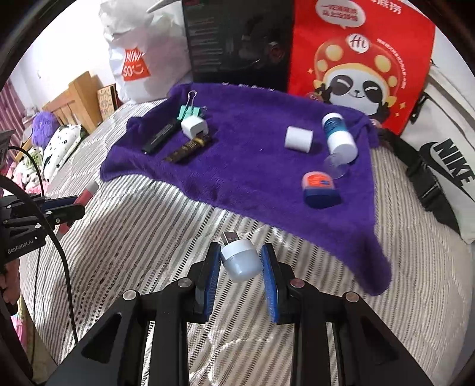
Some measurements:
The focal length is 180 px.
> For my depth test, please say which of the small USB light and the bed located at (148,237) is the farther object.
The bed
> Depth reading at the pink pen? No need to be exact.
15 centimetres
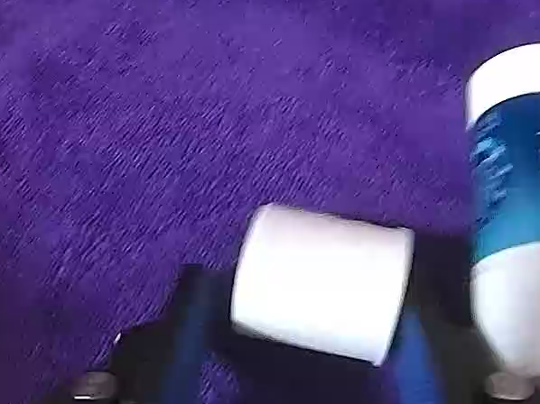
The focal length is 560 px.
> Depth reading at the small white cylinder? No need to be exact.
10 centimetres
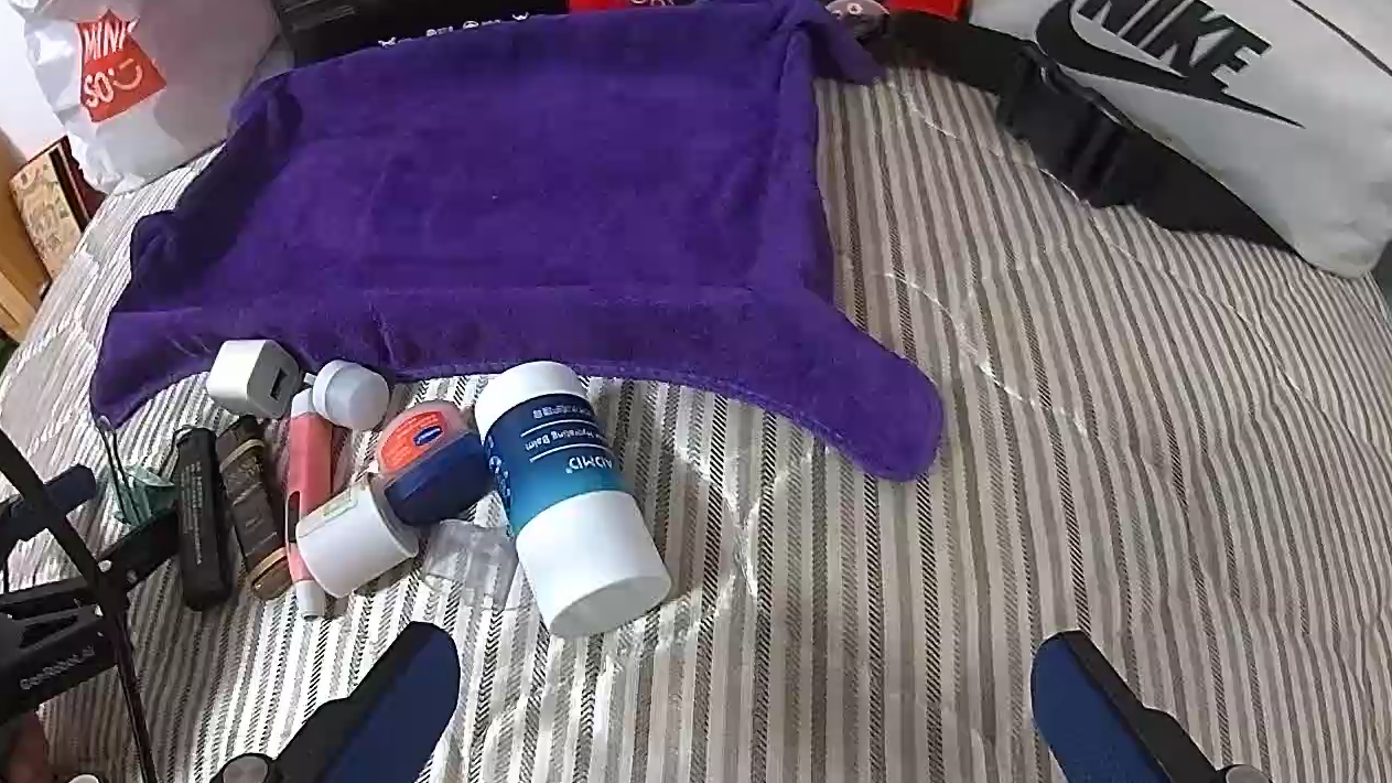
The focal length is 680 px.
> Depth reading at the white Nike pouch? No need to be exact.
21 centimetres
